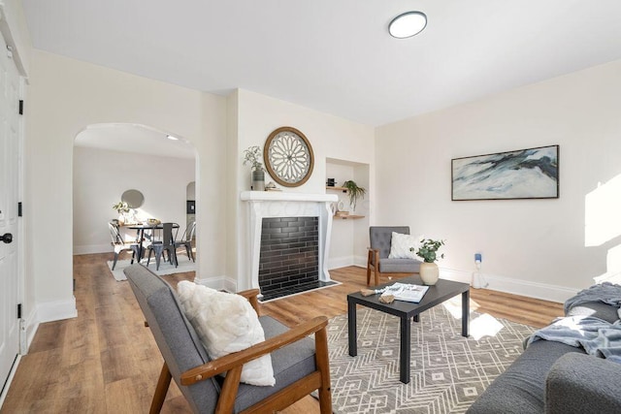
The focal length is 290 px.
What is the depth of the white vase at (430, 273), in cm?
254.9
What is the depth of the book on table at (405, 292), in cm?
228.3
